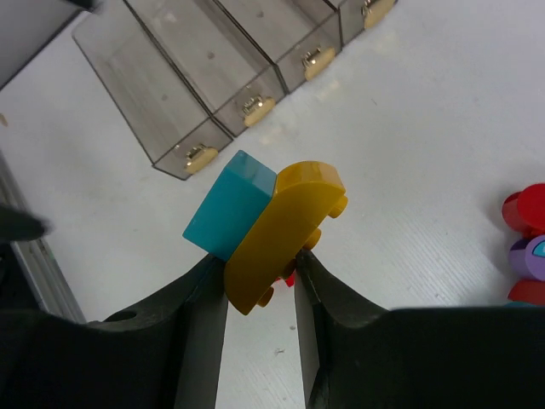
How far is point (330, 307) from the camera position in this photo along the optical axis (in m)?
0.078

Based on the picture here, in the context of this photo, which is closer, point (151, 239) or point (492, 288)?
point (492, 288)

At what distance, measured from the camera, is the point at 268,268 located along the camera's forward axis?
12.6 cm

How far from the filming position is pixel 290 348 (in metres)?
0.342

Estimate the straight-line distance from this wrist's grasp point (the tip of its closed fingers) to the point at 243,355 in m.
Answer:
0.247

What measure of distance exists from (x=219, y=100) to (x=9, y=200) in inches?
12.73

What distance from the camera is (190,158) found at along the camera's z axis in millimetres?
359

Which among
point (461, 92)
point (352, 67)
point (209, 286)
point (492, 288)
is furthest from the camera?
point (352, 67)

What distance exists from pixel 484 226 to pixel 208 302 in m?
0.303

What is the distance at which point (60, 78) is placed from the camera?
0.480m

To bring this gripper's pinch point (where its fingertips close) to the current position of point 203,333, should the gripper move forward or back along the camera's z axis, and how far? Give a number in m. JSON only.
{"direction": "back", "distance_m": 0.051}

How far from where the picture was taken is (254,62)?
0.402 metres

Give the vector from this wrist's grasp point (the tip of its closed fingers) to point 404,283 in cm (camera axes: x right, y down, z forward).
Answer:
(13.1, 5.4, 17.5)

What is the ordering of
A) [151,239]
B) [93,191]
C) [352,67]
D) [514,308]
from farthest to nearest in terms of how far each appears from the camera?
[93,191]
[151,239]
[352,67]
[514,308]

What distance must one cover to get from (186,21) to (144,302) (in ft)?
1.471

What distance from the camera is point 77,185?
0.443m

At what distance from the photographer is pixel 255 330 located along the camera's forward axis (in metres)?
0.353

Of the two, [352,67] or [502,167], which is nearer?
[502,167]

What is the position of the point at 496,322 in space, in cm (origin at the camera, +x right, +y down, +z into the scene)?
(2.2, 1.2, 3.3)

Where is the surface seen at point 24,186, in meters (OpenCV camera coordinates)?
(-0.350, -0.029, 0.466)

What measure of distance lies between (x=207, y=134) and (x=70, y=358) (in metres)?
0.325

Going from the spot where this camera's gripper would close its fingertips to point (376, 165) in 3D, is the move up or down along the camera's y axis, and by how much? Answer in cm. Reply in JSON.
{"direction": "up", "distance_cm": 6.2}

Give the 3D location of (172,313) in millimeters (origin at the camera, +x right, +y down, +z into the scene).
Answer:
(-23, 24, 75)

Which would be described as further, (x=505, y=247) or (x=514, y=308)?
(x=505, y=247)

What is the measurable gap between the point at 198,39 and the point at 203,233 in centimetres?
38.6

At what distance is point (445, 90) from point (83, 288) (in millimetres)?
474

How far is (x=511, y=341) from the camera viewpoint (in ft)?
0.105
